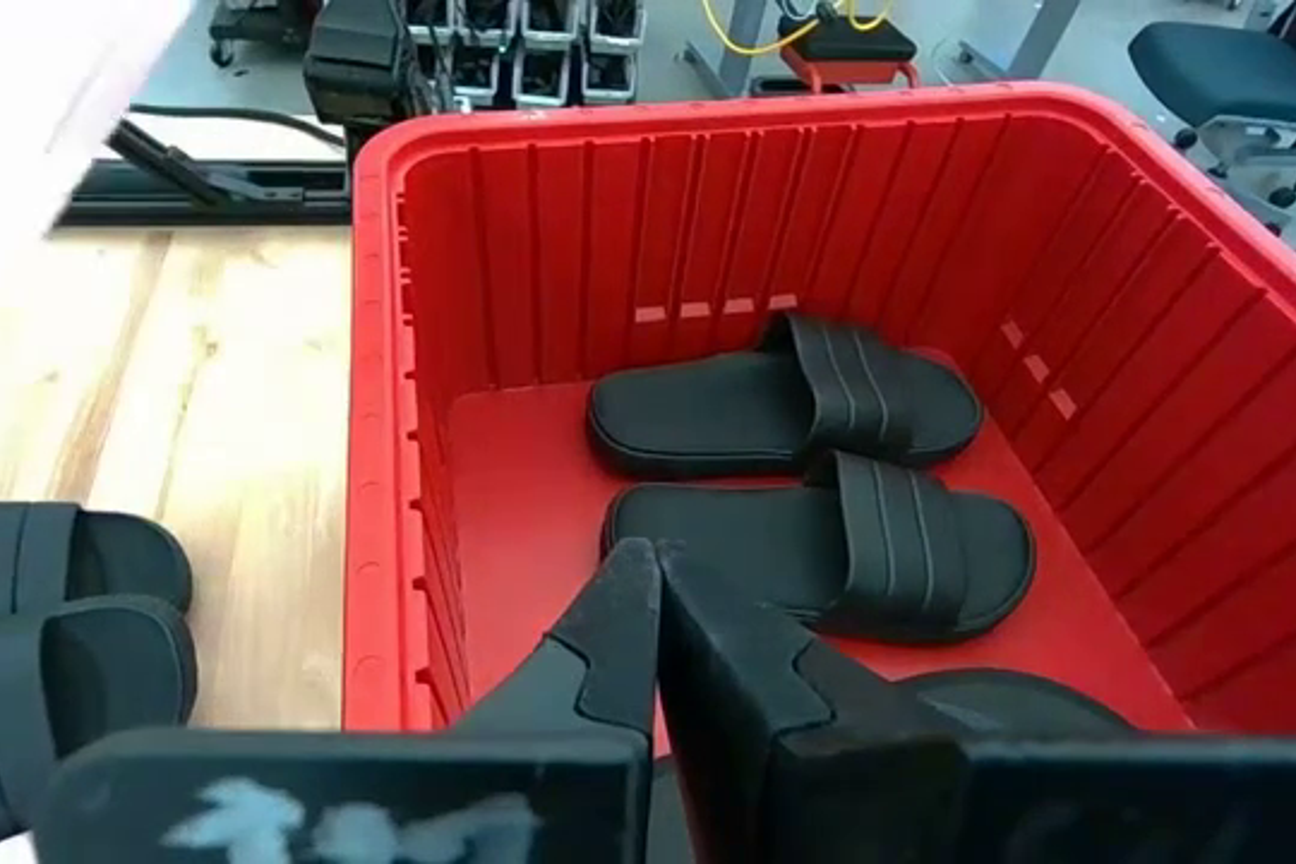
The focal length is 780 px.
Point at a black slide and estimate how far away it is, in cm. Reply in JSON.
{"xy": [745, 411], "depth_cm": 52.2}
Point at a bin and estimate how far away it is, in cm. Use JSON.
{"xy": [985, 219], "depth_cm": 51.8}
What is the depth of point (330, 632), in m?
0.441
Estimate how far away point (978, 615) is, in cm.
43.8
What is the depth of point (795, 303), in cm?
54.7
